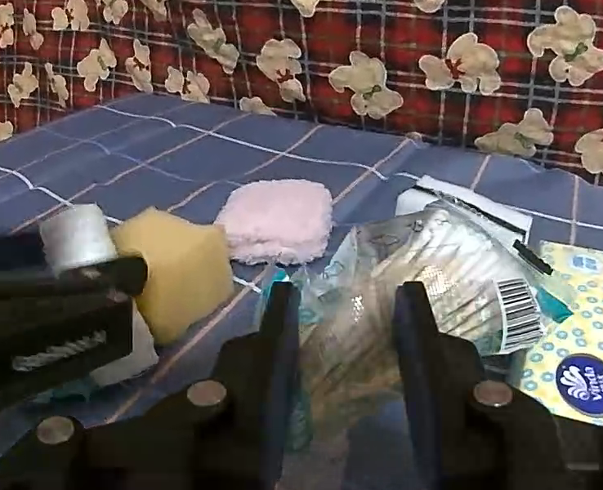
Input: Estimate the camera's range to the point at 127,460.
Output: roughly 7.3 cm
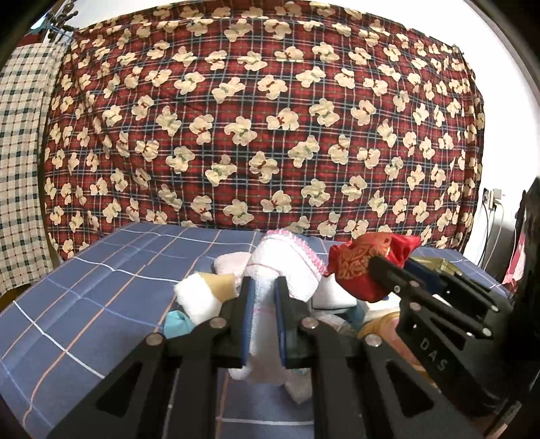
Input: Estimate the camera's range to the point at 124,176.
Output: roughly 49.7 cm
